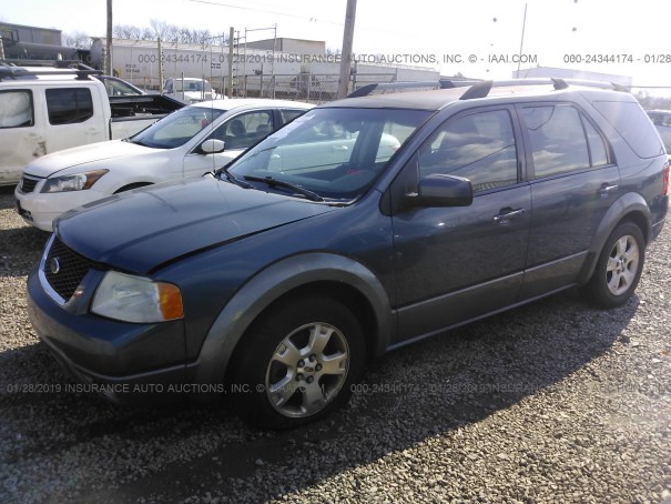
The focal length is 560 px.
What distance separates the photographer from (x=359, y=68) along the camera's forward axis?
37.7 metres

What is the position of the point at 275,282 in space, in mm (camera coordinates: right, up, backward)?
(-283, -144, -2648)

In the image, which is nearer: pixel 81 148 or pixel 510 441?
pixel 510 441

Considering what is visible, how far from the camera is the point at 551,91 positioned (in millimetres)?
4189

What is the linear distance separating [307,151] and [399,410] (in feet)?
5.76

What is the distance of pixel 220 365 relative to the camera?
8.57 ft

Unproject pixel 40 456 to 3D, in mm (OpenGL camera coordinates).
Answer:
(-1405, -975, -2683)

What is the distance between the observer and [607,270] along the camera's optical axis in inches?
179

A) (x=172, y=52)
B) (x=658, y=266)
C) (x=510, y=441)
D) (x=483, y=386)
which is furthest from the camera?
(x=172, y=52)

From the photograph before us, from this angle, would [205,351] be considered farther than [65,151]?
No

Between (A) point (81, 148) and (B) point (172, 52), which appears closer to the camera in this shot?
(A) point (81, 148)

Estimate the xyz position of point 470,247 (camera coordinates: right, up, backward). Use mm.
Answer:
(830, 31, -3423)

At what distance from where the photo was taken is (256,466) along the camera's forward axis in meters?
2.66

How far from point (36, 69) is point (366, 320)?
8.16m

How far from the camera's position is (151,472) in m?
2.60

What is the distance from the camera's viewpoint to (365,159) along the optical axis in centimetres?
343

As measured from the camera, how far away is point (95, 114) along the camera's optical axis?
871 centimetres

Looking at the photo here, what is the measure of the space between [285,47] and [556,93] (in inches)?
2149

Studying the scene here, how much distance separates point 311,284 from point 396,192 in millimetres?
735

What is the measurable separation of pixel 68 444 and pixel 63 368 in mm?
383

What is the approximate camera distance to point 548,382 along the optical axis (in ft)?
11.6

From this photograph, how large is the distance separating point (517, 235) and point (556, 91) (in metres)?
1.31

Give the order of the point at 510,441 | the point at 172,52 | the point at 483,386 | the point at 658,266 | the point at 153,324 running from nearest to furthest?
the point at 153,324
the point at 510,441
the point at 483,386
the point at 658,266
the point at 172,52
